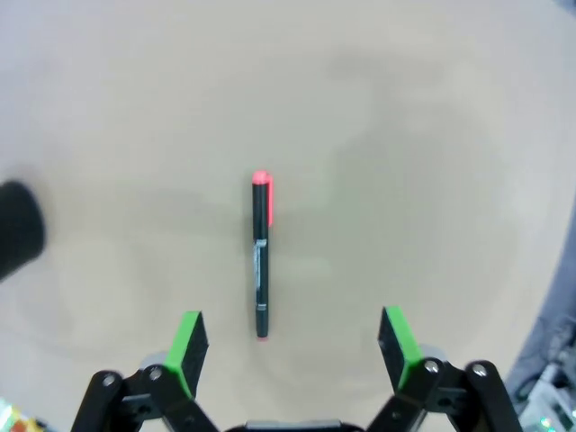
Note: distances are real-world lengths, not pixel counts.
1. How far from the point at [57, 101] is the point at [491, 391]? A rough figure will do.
32 cm
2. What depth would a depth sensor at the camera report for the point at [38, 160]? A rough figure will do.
22 cm
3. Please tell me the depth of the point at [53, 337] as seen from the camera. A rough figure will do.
28 cm
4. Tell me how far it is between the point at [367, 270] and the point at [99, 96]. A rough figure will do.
25 cm
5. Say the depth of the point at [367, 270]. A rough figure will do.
25 cm
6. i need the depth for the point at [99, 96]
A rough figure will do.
21 cm
